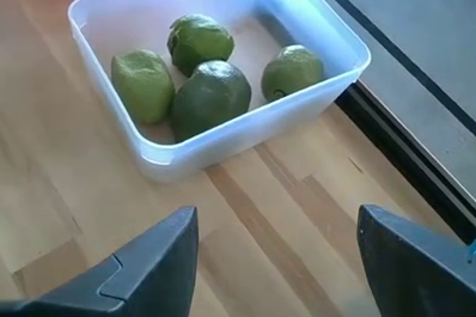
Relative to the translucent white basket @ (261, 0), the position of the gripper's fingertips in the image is lower.
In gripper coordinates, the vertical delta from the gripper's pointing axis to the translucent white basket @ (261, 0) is 6cm up.
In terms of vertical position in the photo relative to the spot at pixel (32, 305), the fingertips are further up.
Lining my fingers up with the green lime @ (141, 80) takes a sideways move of 8cm to the left.
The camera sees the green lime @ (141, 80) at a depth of 26cm.
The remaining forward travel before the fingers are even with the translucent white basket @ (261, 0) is 28cm.
